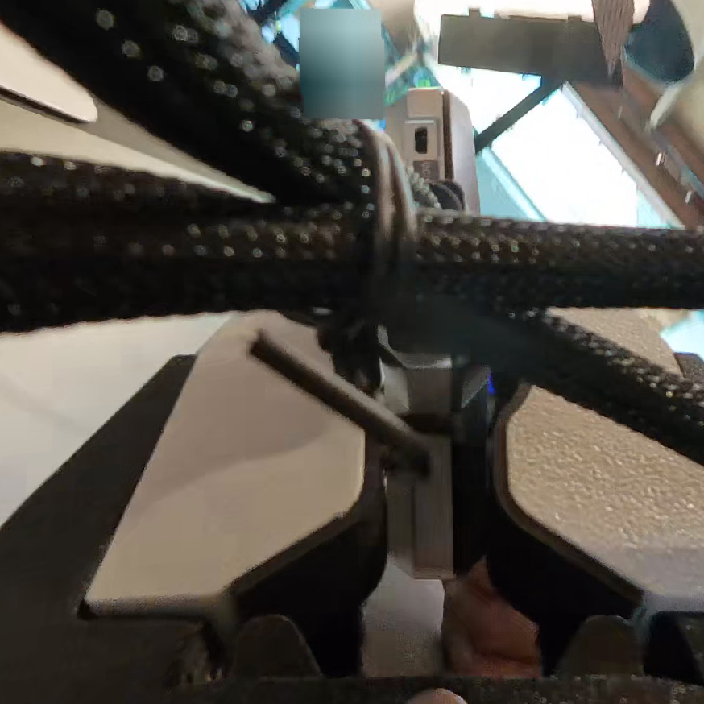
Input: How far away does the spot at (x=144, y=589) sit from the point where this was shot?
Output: Around 7.0 cm.
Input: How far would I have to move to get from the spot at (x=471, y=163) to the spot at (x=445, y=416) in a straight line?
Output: 5.6 cm or so.
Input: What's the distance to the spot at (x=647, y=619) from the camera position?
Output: 6.2 cm, roughly.
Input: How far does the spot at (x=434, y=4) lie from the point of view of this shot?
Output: It's 72.3 cm away.
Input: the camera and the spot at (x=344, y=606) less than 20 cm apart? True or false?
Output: True.
